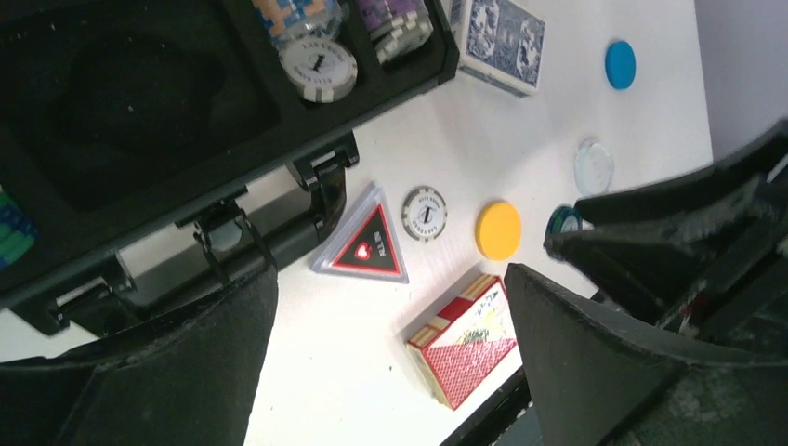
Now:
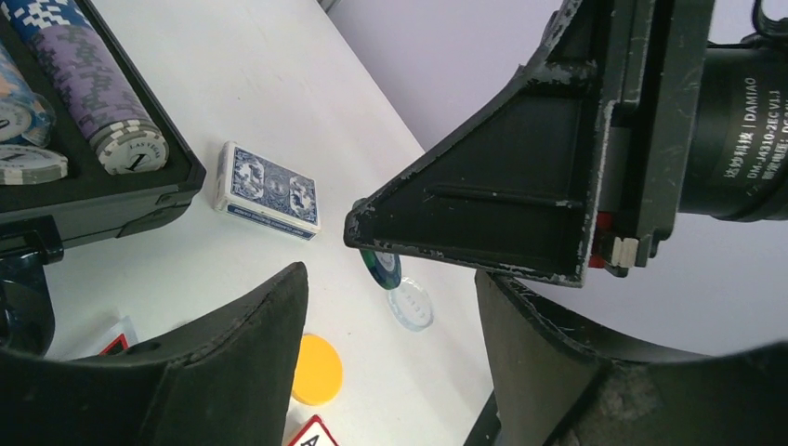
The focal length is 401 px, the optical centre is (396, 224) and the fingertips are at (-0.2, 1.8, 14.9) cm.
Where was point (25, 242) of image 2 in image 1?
[335, 154]
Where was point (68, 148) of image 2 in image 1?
[355, 46]
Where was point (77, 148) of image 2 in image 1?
[362, 45]
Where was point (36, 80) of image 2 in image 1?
out of view
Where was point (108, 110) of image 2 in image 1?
[391, 2]
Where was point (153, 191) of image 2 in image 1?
[418, 90]
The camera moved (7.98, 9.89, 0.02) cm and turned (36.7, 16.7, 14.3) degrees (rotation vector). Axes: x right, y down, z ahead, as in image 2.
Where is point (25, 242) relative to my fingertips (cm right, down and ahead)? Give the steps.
Match in image 1: (335, 154)
Lens distortion: small
Without the rotation = (335, 154) rotated by (-36.7, -16.7, -14.3) degrees = (205, 474)
Shift in y = 474 - 242 = 232 px
Pixels from centre = 474 - 224 = 250 px
Depth = (focal length * move down - pixels from centre * move ahead) / shift = (401 * 9.89 - 250 * 0.02) / 232 = (3965.89 - 5) / 232 = 3960.89 / 232 = 17.1 cm
Right of the camera ~ -16.0 cm
Down from the camera ~ 0.8 cm
Offset = (right, down, depth) - fingertips = (-16.0, 0.8, 17.1) - (-0.2, 1.8, 14.9) = (-15.8, -1.0, 2.2) cm
Between the fingers? no
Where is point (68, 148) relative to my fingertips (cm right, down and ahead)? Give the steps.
Match in image 1: (355, 46)
Lens distortion: small
Without the rotation = (355, 46) rotated by (-36.7, -16.7, -14.3) degrees = (221, 343)
Shift in y = 343 - 148 = 195 px
Pixels from centre = 343 - 224 = 119 px
Depth = (focal length * move down - pixels from centre * move ahead) / shift = (401 * 9.89 - 119 * 0.02) / 195 = (3965.89 - 2.38) / 195 = 3963.51 / 195 = 20.3 cm
Right of the camera ~ -16.8 cm
Down from the camera ~ -3.9 cm
Offset = (right, down, depth) - fingertips = (-16.8, -3.9, 20.3) - (-0.2, 1.8, 14.9) = (-16.6, -5.7, 5.4) cm
Between the fingers? no
